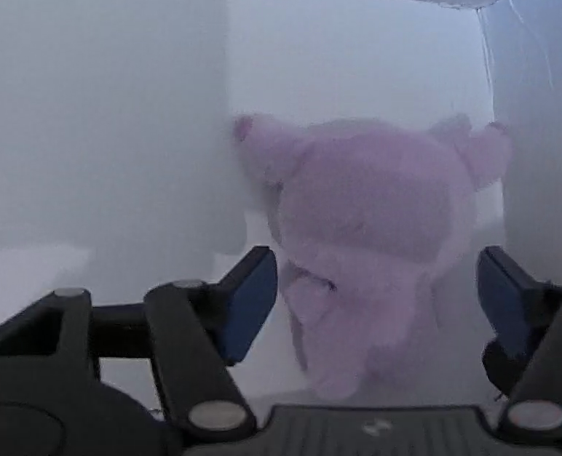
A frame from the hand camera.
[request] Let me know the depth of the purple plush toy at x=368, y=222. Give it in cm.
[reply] 20.0 cm
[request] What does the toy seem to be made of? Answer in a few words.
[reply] Soft plush fabric
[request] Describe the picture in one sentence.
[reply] A pinkish-purple stuffed toy lies against white surfaces, with the dark jaws of an open gripper in front of it.
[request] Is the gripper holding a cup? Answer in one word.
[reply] No
